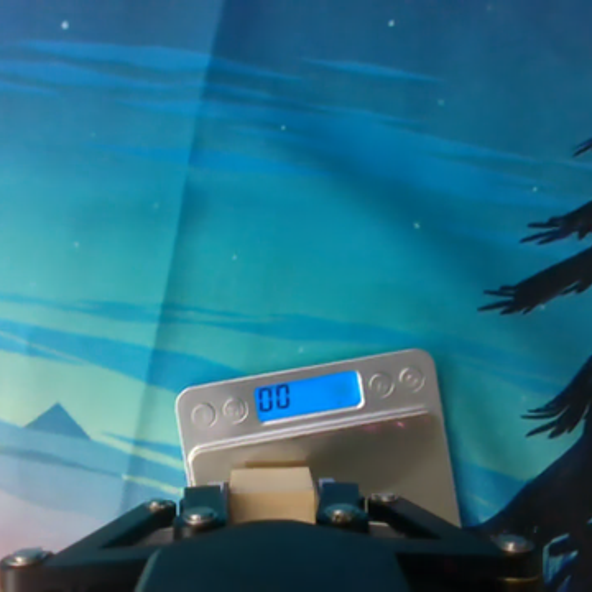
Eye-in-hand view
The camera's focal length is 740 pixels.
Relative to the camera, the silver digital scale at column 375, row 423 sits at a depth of 29.6 centimeters.
